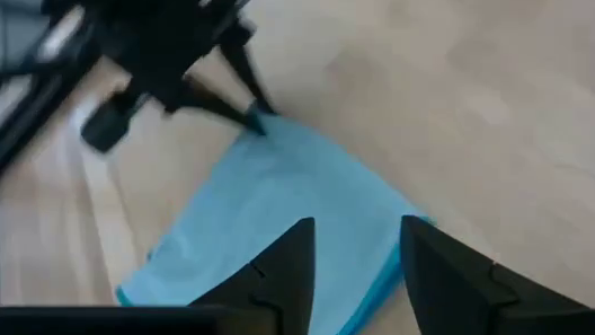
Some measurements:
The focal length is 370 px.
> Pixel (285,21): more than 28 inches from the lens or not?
No.
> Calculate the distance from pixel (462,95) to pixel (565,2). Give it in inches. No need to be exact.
3
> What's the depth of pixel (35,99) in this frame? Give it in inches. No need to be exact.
21
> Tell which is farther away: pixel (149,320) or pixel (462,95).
pixel (462,95)
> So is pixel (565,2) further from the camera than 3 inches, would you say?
Yes.
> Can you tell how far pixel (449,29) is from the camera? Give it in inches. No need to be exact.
10
